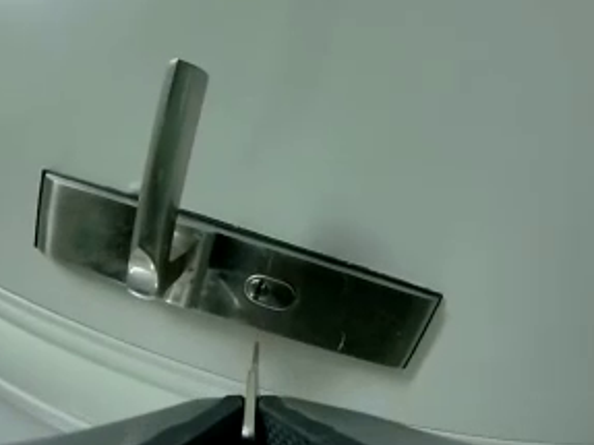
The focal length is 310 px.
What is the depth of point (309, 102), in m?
0.191
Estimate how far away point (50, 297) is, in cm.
25.1
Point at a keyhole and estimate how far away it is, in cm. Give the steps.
Location: (270, 286)
Endpoints: (245, 284), (295, 301)
Span in pixels = √((295 - 245)² + (301 - 284)²) = 53 px
Physical span ≈ 3.7 cm
Distance = focal length × physical span / span in pixels = 310 × 3.7 / 53 = 21.6 cm
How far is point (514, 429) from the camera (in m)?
0.244
